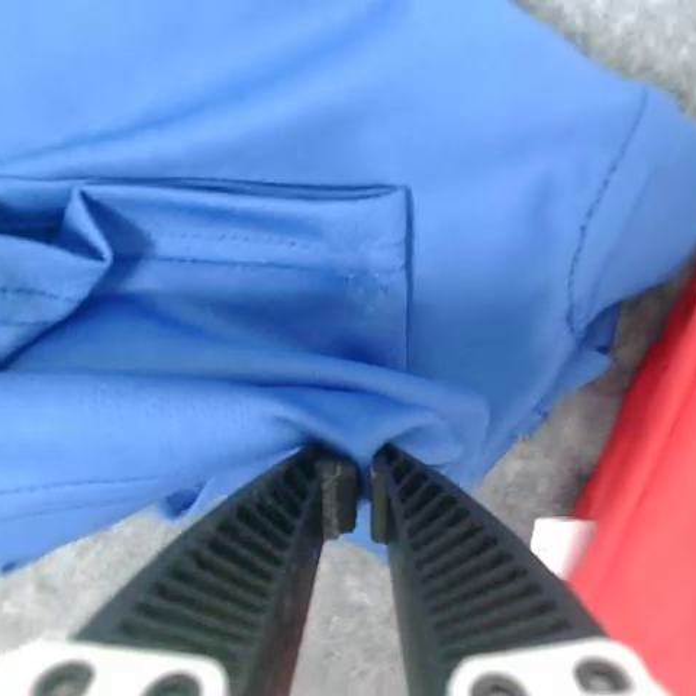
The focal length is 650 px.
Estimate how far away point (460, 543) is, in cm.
10.0
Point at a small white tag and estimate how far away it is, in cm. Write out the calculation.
Position in the image: (558, 537)
Opposite edges: (533, 528), (581, 552)
Apparent size = √((581 − 533)² + (552 − 528)²) = 54 px
True size ≈ 1.3 cm
Distance = focal length × true size ÷ apparent size = 650 × 1.3 ÷ 54 = 15.6 cm
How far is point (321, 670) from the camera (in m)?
0.192
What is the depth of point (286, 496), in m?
0.112
